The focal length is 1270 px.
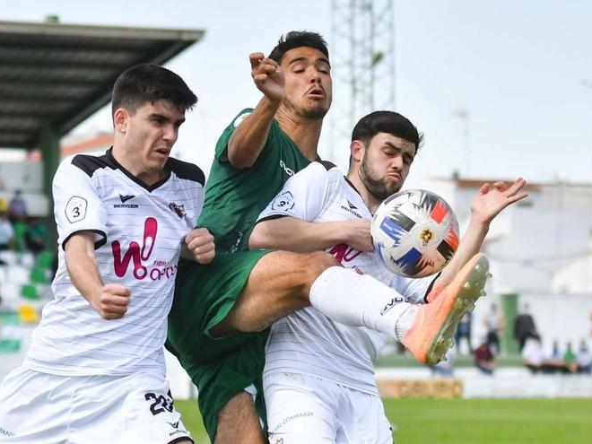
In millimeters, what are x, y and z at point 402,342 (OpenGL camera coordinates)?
(453, -512, -5416)

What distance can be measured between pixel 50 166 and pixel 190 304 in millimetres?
30526

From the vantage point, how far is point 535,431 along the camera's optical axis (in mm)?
17598

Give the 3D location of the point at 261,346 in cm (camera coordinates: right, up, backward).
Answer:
(-18, -64, -647)

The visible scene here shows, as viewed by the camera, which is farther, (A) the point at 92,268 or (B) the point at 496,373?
(B) the point at 496,373

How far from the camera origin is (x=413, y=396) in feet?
94.3

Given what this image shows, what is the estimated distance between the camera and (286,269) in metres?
5.73

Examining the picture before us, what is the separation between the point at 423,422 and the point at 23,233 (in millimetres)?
17653

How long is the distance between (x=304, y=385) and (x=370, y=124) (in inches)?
54.4

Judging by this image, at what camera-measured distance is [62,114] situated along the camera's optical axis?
117 feet

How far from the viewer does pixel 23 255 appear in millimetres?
32435

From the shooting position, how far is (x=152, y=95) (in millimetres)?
5602

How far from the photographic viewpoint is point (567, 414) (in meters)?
21.8

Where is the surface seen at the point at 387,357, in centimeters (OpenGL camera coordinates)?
(236, -347, -3261)

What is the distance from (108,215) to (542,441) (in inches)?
445

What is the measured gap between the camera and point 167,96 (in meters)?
5.62

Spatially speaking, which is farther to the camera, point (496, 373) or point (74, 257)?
point (496, 373)

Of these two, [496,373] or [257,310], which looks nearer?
[257,310]

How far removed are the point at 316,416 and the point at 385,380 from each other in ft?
74.0

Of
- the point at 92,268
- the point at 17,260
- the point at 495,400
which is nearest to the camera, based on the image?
the point at 92,268

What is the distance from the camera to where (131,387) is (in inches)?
218

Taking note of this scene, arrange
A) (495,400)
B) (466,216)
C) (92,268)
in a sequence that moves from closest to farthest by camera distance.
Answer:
(92,268) → (495,400) → (466,216)

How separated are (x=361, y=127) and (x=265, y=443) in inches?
66.0
